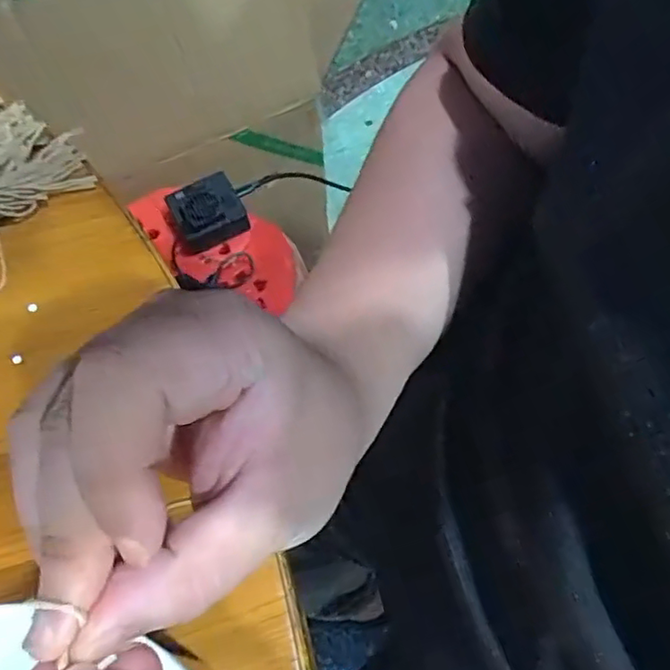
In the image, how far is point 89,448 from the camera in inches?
5.62

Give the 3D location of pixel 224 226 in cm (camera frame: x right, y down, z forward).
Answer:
(-12.6, -12.3, 69.7)

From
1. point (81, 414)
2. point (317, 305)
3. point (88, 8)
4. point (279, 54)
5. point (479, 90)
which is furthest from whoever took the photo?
point (279, 54)

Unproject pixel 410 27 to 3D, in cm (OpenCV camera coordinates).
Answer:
(18.8, -76.4, 152.5)

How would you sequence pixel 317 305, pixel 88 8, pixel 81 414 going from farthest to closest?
1. pixel 88 8
2. pixel 317 305
3. pixel 81 414

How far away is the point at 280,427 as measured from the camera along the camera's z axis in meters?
0.184

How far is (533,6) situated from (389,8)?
1396mm

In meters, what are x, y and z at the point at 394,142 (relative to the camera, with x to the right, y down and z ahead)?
(0.034, -0.110, 0.353)

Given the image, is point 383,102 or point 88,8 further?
point 383,102

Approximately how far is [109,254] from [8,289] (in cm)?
6.3

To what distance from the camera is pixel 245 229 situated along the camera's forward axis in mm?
718

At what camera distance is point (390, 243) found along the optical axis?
311 mm

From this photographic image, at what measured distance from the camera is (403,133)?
13.85 inches

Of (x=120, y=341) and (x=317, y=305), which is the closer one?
(x=120, y=341)

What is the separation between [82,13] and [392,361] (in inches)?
22.48

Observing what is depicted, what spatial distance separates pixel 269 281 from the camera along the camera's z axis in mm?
696

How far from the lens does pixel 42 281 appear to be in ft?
1.239

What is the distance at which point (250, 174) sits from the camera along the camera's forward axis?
893mm

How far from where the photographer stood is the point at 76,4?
61.8cm

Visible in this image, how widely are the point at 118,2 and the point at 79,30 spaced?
0.051 m

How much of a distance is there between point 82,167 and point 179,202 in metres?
0.288

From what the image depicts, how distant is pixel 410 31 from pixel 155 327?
5.180 feet

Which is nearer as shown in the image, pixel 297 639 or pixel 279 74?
pixel 297 639
